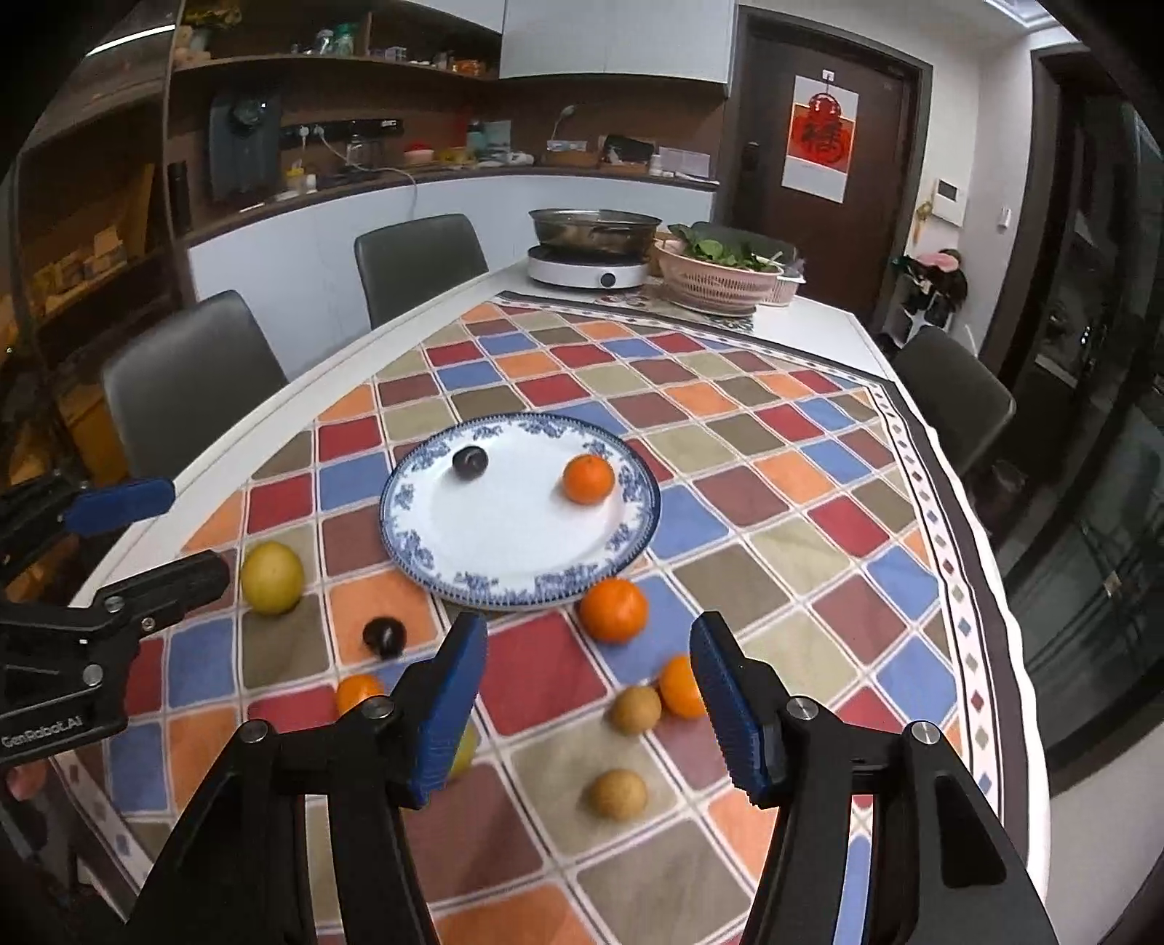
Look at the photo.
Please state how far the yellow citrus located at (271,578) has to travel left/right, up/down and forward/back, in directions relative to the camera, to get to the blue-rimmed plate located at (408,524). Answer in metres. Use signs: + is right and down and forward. 0.069, -0.032, 0.081
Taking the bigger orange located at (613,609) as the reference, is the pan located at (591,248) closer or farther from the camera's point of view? farther
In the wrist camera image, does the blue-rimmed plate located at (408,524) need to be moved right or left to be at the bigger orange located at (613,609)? right
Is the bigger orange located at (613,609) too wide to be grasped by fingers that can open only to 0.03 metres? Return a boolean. True
